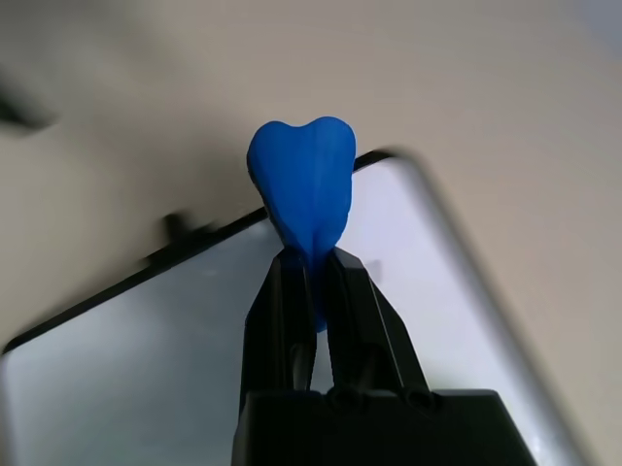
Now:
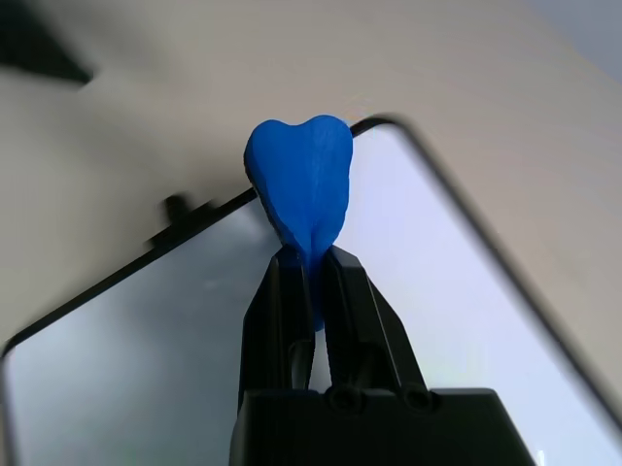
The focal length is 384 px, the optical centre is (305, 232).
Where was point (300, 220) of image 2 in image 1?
moved
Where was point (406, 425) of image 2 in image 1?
on the gripper
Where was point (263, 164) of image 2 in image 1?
moved
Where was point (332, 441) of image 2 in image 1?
on the gripper
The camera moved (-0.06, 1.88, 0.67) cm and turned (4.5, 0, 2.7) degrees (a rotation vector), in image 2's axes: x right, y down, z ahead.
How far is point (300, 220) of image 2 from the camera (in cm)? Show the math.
In image 1: it moved, so can't triangulate
Estimated depth ≈ 12.5 cm
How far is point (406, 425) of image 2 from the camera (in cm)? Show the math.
In image 1: it moves with the camera, so can't triangulate
Estimated depth ≈ 6.3 cm
